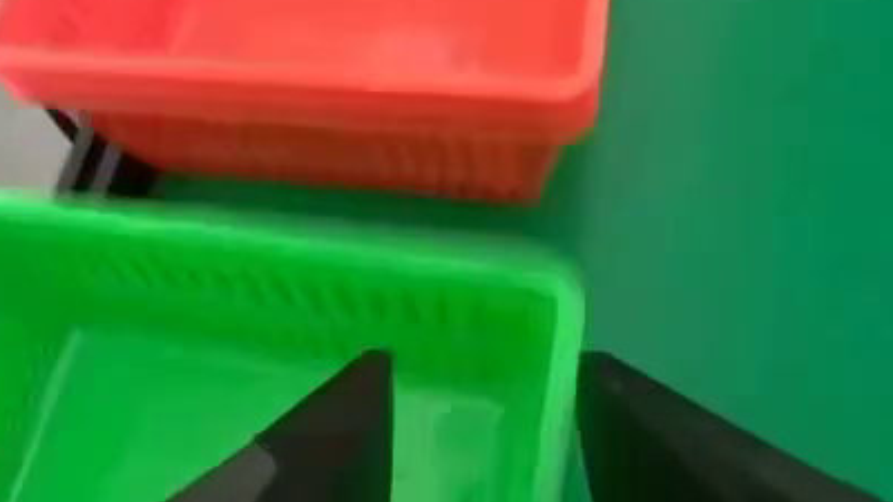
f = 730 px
fingertips to the green basket at [65, 346] (centimetres) = 15
fingertip aim correction toward the orange-red basket at [318, 18] (centimetres; count right and down as positive) = (-5, -5)
fingertip plane to the orange-red basket at [318, 18] (centimetres) = 16
